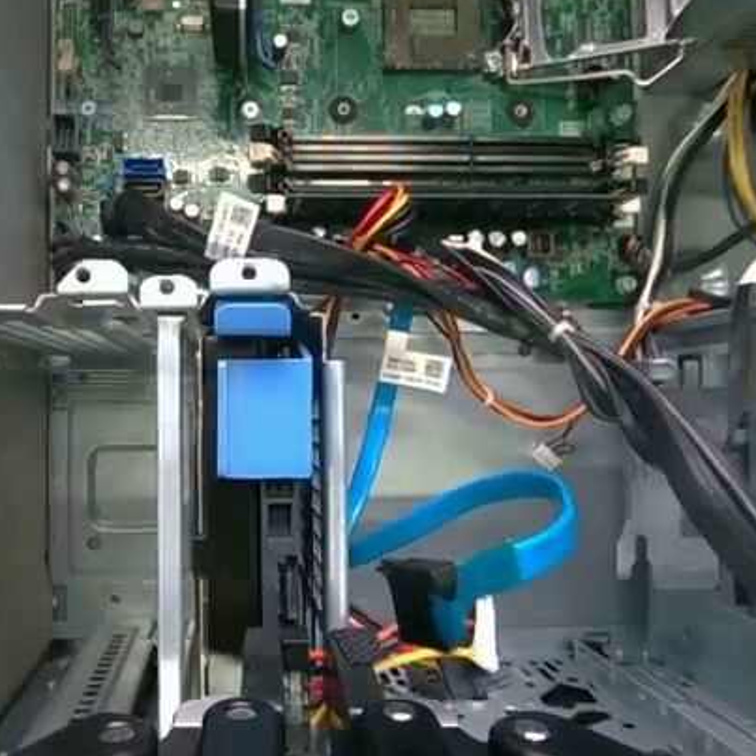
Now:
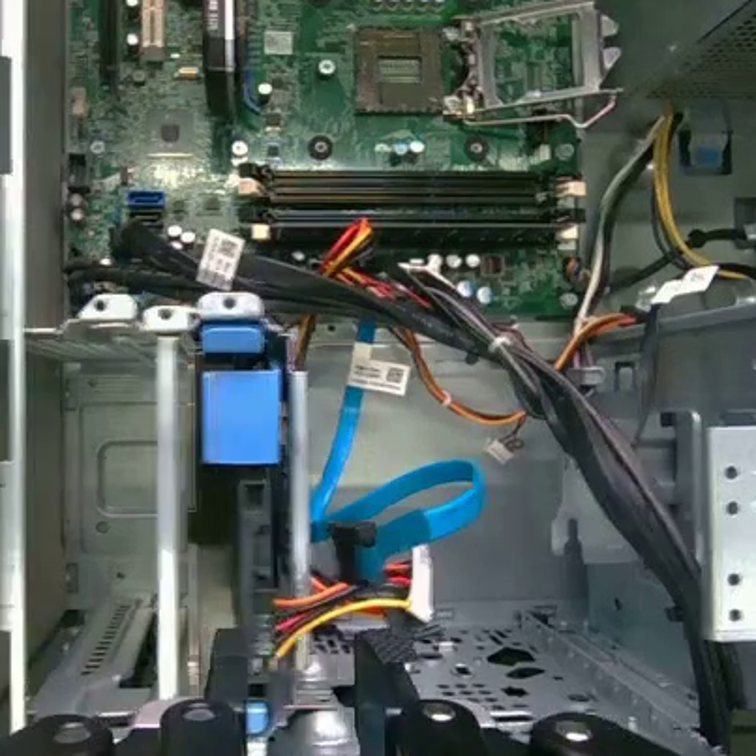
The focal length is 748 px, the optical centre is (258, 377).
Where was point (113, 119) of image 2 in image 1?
[106, 76]
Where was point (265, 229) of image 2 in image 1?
[281, 201]
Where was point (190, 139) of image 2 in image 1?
[194, 100]
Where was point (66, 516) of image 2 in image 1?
[52, 532]
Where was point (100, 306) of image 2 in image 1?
[83, 277]
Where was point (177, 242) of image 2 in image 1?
[180, 215]
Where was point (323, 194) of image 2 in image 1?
[347, 161]
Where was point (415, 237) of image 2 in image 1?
[454, 210]
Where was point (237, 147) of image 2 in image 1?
[248, 108]
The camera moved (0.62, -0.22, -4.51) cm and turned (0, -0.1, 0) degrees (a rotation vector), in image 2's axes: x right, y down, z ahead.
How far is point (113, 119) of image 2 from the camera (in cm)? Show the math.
In image 1: (106, 76)
Lens distortion: small
Corrected for the turn = (106, 76) rotated by (0, 0.1, 0) degrees = (107, 76)
Parallax in y = 76 − 119 = -43 px
Pixels from centre = 76 − 377 = -301 px
Depth = (focal length × move down − pixels from centre × move ahead) / parallax = (748 × (-0.22) − (-301) × (-4.51)) / (-43) = (-164.56 − 1357.51) / (-43) = -1522.07 / (-43) = 35.4 cm
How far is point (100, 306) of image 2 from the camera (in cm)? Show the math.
In image 1: (83, 277)
Lens distortion: small
Corrected for the turn = (83, 277) rotated by (0, 0.1, 0) degrees = (84, 277)
Parallax in y = 277 − 306 = -29 px
Pixels from centre = 277 − 377 = -100 px
Depth = (focal length × move down − pixels from centre × move ahead) / parallax = (748 × (-0.22) − (-100) × (-4.51)) / (-29) = (-164.56 − 451) / (-29) = -615.56 / (-29) = 21.2 cm
